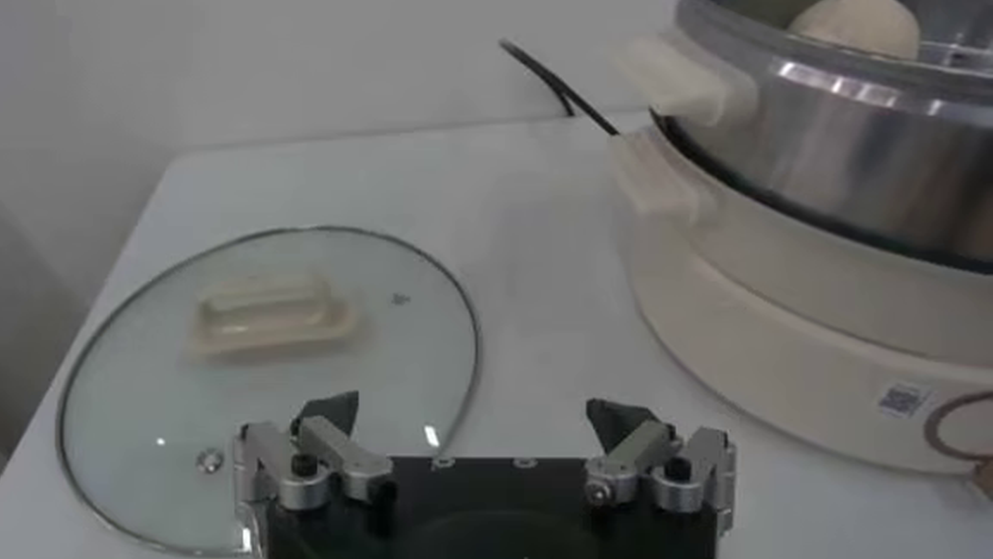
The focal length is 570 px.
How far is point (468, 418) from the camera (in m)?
0.367
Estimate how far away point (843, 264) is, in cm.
26.9
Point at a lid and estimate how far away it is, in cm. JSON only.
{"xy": [347, 304], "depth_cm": 39.4}
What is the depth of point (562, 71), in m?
0.641
